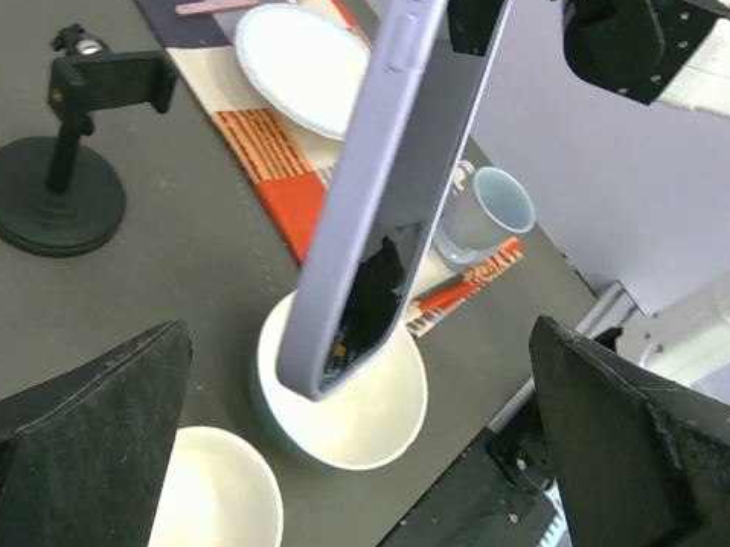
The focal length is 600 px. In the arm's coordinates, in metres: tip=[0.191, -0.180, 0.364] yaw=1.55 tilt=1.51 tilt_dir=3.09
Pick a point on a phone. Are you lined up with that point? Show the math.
Phone: at (392, 151)
Spot straight below the gripper: (341, 349)
Gap right in the picture ≈ -0.013 m (measured parallel to the ground, though from here the point appears right of the landing spot)
Gap up in the picture ≈ 0.024 m
Picture right, in the arm's axes = (cos(yaw), sin(yaw)) = (cos(1.55), sin(1.55)) = (0.021, 1.000)
Picture up, in the arm's axes = (-sin(yaw), cos(yaw)) = (-1.000, 0.021)
Move = gap right × picture right + gap up × picture up = -0.013 × (0.021, 1.000) + 0.024 × (-1.000, 0.021) = (-0.024, -0.012) m
New position = tip + move = (0.191, -0.180) + (-0.024, -0.012) = (0.167, -0.192) m
Length of the move = √((-0.024)² + (-0.012)²) = 0.027 m
Lined up (within 0.02 m)? 0.027 ≥ 0.02, so no
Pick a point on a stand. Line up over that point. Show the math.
Stand: at (57, 166)
Spot straight below the gripper: (341, 349)
Gap right in the picture ≈ -0.109 m
Gap up in the picture ≈ 0.252 m
Picture right, in the arm's axes = (cos(yaw), sin(yaw)) = (cos(1.55), sin(1.55)) = (0.021, 1.000)
Picture up, in the arm's axes = (-sin(yaw), cos(yaw)) = (-1.000, 0.021)
Move = gap right × picture right + gap up × picture up = -0.109 × (0.021, 1.000) + 0.252 × (-1.000, 0.021) = (-0.254, -0.104) m
New position = tip + move = (0.191, -0.180) + (-0.254, -0.104) = (-0.063, -0.284) m
Length of the move = √((-0.254)² + (-0.104)²) = 0.274 m
Already lined up (within 0.02 m)? 0.274 ≥ 0.02, so no
